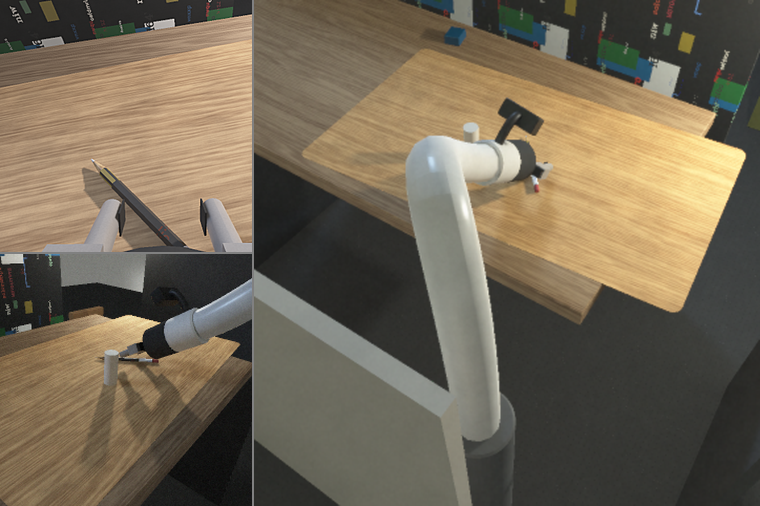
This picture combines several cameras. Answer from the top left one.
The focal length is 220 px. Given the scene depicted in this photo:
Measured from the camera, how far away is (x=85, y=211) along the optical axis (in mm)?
159

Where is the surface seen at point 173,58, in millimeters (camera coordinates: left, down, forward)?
(-63, -89, 284)

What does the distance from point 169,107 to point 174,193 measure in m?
0.09

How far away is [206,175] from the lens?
0.504ft

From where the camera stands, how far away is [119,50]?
332 mm

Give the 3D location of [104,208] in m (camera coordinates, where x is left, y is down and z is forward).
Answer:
(0.011, 0.045, 0.121)

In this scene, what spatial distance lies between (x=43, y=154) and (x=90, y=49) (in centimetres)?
20.6

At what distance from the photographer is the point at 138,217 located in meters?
0.14

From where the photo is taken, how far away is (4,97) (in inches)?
11.72

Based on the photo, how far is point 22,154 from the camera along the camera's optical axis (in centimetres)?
21.6

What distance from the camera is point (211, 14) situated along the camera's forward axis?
20.37 inches

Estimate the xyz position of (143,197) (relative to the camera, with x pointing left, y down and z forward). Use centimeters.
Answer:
(-1.3, 5.1, 15.4)

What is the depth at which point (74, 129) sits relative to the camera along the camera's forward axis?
224mm

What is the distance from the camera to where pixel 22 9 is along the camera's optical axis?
54.1 centimetres
